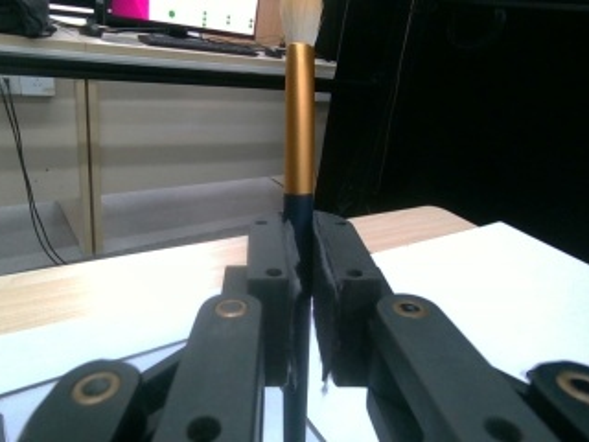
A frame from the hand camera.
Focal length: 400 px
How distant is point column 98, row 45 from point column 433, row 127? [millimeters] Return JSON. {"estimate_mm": 1137}
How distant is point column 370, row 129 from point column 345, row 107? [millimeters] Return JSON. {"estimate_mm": 161}
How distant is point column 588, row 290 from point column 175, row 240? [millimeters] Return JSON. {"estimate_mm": 1493}
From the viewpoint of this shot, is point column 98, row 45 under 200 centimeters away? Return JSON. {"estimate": true}
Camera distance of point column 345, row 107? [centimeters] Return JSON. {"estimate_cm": 134.6}
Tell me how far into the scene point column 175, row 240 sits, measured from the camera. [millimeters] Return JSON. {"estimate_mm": 1693}
